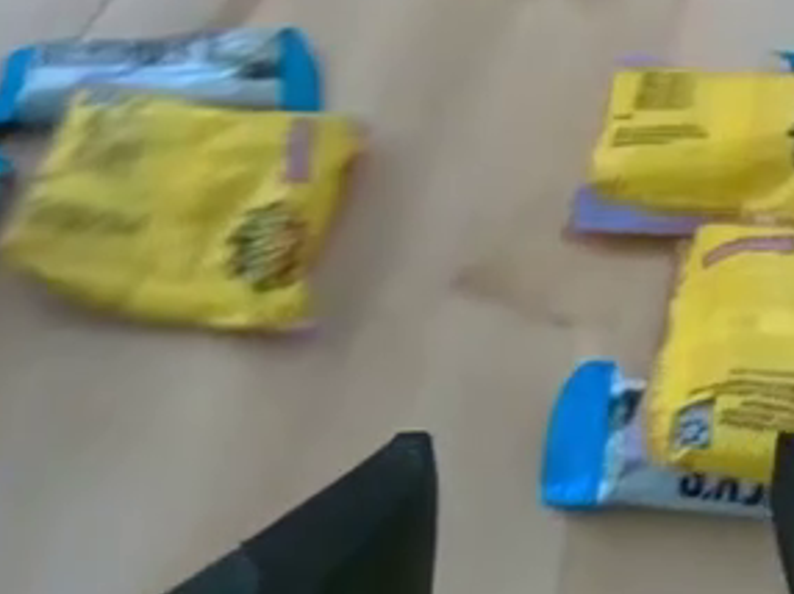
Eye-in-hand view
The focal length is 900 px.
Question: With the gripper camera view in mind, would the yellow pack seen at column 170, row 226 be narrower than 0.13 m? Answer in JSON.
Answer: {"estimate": true}

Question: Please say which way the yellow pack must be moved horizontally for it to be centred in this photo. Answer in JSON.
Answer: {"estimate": "right"}

